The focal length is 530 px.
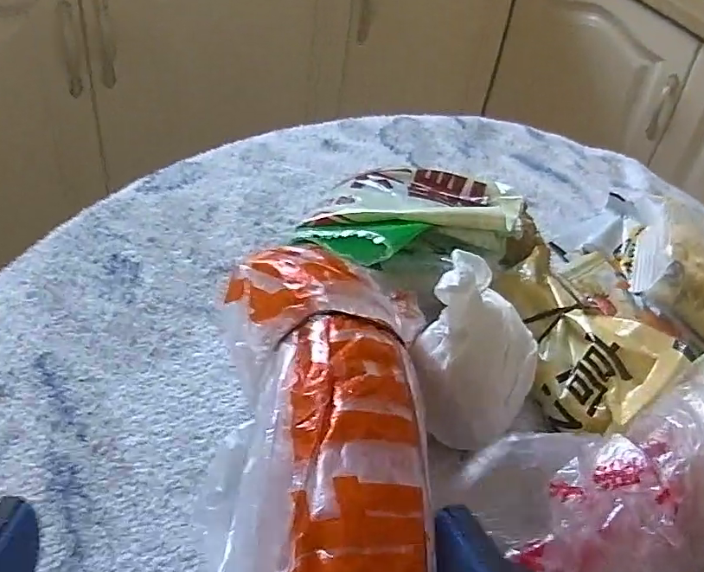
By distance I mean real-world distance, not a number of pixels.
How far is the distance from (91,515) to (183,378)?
6.4 centimetres

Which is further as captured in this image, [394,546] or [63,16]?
[63,16]

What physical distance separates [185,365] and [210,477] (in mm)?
49

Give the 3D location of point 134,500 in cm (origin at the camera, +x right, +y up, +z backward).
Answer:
(-7.1, -7.1, -16.2)

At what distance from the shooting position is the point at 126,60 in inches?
27.27

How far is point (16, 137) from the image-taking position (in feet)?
2.16

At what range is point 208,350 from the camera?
0.21 m

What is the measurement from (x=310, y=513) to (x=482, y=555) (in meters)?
0.04

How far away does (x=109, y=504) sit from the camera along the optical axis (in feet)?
0.52

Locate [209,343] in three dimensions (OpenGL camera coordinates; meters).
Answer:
(-0.057, -0.023, -0.213)

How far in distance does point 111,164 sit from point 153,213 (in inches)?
24.71

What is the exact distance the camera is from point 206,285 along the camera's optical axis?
23.3cm

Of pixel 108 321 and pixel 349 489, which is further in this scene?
pixel 108 321

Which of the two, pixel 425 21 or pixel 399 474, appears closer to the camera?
pixel 399 474

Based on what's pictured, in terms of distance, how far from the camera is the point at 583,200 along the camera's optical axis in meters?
0.35

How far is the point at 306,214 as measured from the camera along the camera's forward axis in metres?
0.28

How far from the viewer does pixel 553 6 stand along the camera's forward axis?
95.3cm
